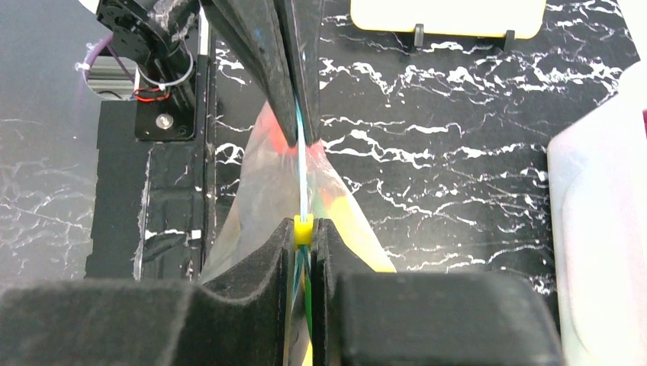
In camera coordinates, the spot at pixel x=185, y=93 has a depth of 41.2 centimeters.
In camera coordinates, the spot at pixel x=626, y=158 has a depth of 33.0 centimeters.
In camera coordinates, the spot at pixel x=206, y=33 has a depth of 44.7 centimeters.
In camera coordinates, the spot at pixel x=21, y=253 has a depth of 34.4 centimeters.
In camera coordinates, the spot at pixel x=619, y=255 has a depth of 32.5 centimeters.
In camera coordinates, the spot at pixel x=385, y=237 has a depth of 40.4 centimeters.
